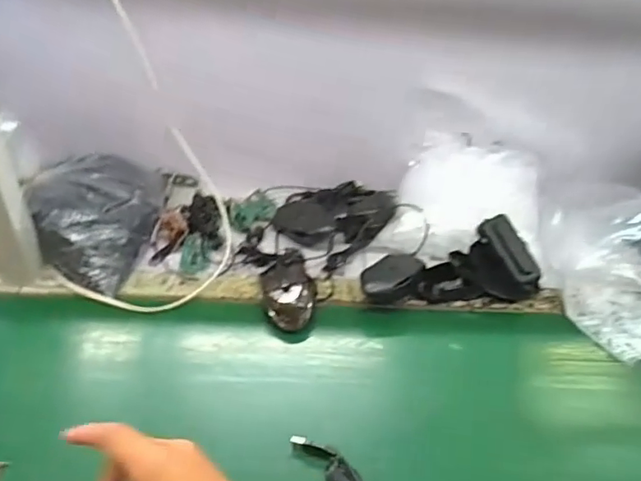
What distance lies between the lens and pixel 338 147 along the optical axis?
4.099 feet

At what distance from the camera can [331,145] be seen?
1.244 m

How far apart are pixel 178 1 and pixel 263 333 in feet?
1.954

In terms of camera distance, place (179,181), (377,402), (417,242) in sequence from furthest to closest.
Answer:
(179,181) → (417,242) → (377,402)

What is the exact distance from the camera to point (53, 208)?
28.08 inches

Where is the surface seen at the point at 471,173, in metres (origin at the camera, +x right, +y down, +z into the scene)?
(0.240, -0.105, 0.850)

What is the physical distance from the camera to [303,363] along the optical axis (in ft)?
1.992

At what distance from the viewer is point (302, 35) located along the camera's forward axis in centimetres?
113.7

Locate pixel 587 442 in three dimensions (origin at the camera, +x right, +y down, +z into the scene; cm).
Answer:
(39.4, 29.8, 75.9)

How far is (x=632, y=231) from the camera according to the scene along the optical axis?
0.610 m

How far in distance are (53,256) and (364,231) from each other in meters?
0.423

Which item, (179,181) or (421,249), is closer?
(421,249)

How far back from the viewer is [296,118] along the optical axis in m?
1.197

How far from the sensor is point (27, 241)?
2.234 ft

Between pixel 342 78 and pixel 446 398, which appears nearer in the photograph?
pixel 446 398

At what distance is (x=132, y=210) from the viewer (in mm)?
739

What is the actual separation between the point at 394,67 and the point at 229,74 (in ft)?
1.260

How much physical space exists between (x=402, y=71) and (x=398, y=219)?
22.29 inches

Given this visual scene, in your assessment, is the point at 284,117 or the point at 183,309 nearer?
the point at 183,309

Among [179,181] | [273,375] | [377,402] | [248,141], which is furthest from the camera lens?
[248,141]

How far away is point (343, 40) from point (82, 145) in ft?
1.944

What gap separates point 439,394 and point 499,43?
0.871 meters

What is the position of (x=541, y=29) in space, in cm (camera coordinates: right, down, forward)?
(48.3, -46.1, 118.0)
